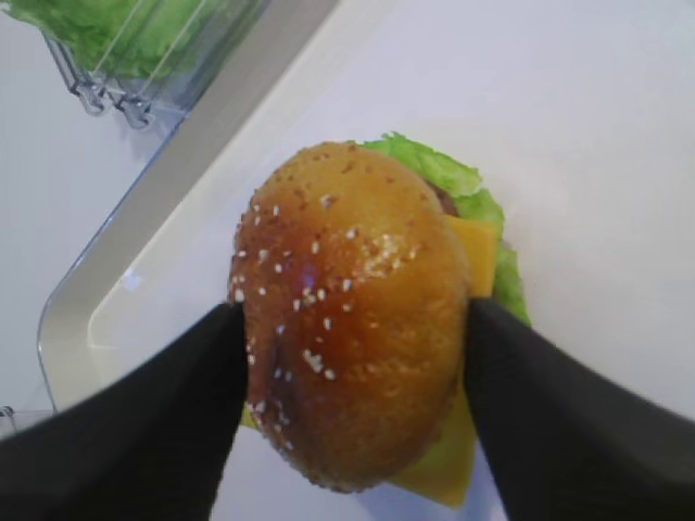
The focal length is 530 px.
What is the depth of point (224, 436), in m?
0.106
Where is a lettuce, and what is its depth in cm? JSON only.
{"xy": [463, 186], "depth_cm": 17.3}
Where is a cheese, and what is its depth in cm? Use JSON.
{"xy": [452, 456], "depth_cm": 14.7}
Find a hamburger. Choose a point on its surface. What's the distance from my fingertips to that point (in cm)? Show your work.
Where the fingertips would meet: at (353, 358), depth ≈ 12.1 cm
Hamburger: at (351, 315), depth ≈ 10.8 cm
Ahead = object depth − fingertip depth = 10.8 − 12.1 = -1.3 cm
Right of the fingertips ≈ 0.0 cm
Down from the fingertips ≈ -1.2 cm
Straight-line distance = √(ahead² + right² + down²) = √((-1.3)² + 0.0² + (-1.2)²) = 1.8 cm
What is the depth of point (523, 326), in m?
0.103
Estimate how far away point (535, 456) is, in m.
0.082
